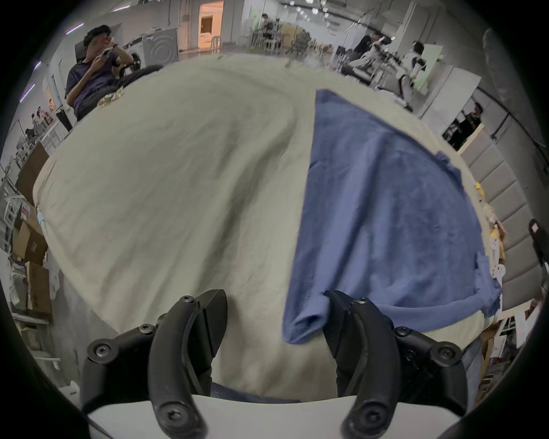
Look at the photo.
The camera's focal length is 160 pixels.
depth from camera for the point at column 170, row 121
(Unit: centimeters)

Around 16.0 cm.

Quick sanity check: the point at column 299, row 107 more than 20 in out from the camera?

No.

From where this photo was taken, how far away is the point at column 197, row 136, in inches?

Around 6.0 in.

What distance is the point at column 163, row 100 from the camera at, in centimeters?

Around 18.6 cm.

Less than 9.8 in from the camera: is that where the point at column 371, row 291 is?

Yes.

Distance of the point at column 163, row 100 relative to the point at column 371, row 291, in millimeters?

Around 408 mm.

